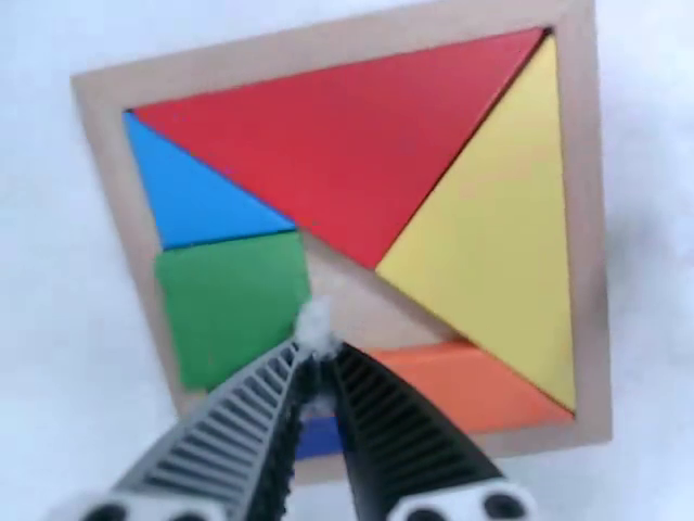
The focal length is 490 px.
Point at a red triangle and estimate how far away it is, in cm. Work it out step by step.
Pixel: (343, 147)
Endpoints: (337, 67), (376, 262)
Apparent span = sqrt((376 - 337)^2 + (262 - 67)^2) = 199 px
Real span ≈ 4.8 cm
Distance = focal length * real span / apparent span = 490 * 4.8 / 199 = 11.8 cm
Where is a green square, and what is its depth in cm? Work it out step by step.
Pixel: (234, 293)
Endpoints: (170, 323), (305, 300)
Apparent span = sqrt((305 - 170)^2 + (323 - 300)^2) = 137 px
Real span ≈ 3.7 cm
Distance = focal length * real span / apparent span = 490 * 3.7 / 137 = 13.2 cm
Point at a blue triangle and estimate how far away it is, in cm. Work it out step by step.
Pixel: (198, 206)
Endpoints: (161, 241), (210, 169)
Apparent span = sqrt((210 - 161)^2 + (241 - 169)^2) = 87 px
Real span ≈ 2.3 cm
Distance = focal length * real span / apparent span = 490 * 2.3 / 87 = 13.0 cm
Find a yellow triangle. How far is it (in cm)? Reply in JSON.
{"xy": [480, 254], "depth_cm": 12.6}
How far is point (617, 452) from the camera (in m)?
0.15
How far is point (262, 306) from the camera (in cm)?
12.9
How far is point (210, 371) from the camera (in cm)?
13.4
